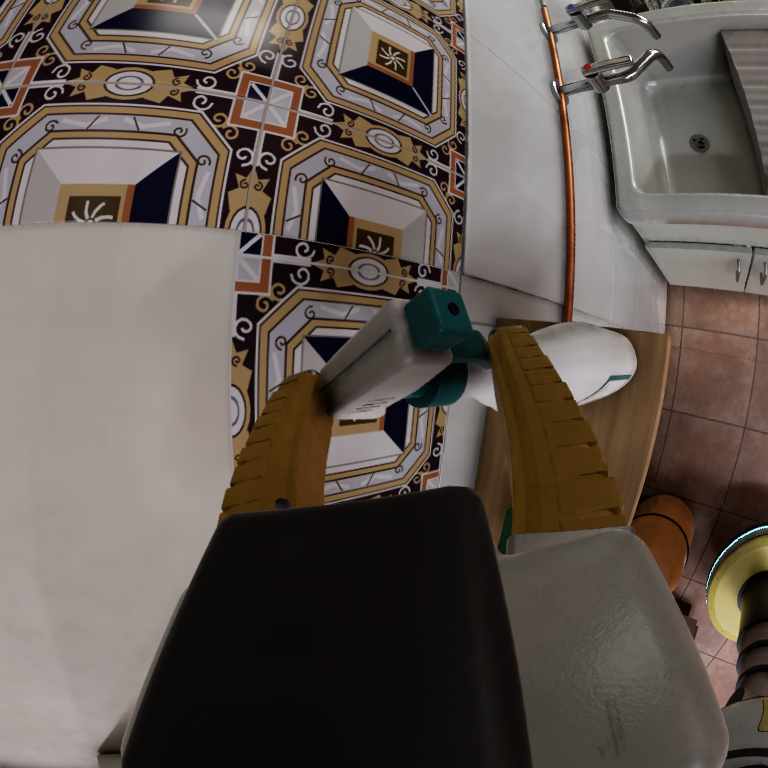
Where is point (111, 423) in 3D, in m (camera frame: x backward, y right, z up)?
(-0.188, -0.184, -0.027)

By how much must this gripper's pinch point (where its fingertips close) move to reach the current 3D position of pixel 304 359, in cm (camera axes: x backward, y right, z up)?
(-9.8, -7.2, 1.6)

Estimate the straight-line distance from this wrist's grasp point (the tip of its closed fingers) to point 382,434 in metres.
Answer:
0.164

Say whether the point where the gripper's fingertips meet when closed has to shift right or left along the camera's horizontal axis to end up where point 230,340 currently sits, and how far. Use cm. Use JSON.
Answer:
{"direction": "left", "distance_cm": 11.9}

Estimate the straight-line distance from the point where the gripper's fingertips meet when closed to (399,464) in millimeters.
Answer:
194

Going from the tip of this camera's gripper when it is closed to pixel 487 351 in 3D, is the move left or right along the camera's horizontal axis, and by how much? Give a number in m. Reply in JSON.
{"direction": "right", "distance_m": 0.033}

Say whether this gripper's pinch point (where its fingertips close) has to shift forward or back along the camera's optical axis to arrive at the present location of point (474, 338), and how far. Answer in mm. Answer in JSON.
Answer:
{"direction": "back", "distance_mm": 27}

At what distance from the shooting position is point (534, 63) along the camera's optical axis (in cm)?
38.1

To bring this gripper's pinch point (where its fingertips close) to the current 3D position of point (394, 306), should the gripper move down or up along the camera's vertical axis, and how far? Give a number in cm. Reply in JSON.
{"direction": "up", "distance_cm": 2.2}

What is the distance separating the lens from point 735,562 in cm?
64.6

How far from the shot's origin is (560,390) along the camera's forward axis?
9.7cm

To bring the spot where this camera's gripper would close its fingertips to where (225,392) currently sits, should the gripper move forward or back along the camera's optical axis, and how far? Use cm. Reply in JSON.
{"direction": "forward", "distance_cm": 6.7}

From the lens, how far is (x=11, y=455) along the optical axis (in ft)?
0.462

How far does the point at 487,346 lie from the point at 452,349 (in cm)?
3.3

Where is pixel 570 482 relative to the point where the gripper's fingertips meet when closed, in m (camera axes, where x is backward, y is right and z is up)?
(0.103, 0.029, -0.024)

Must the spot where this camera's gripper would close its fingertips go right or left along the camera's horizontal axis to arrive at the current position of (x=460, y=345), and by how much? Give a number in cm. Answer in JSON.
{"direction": "right", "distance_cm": 1.8}

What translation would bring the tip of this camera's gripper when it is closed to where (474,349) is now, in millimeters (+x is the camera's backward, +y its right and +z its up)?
(30, 25, 11)

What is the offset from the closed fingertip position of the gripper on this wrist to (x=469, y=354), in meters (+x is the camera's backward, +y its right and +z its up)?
(0.034, 0.022, 0.009)
